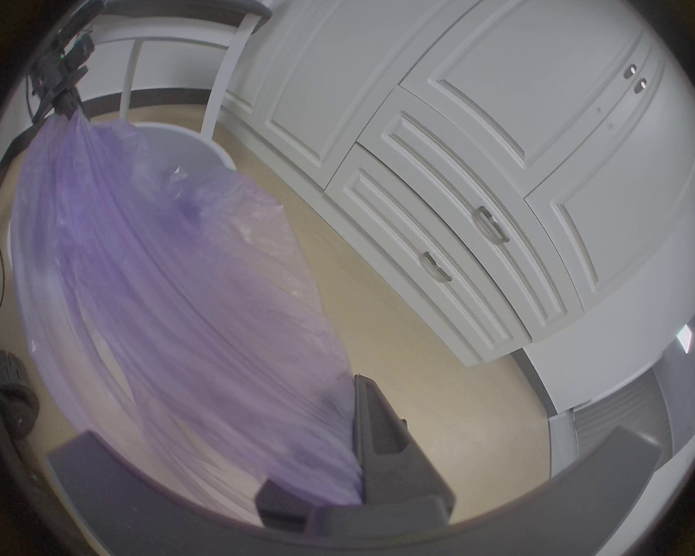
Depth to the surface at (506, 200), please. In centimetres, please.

34 centimetres

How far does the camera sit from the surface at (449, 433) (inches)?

16 inches

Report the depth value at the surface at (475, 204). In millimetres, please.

384 millimetres

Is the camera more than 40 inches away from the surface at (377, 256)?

no

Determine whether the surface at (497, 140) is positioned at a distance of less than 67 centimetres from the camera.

yes

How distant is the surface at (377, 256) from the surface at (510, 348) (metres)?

0.54 metres

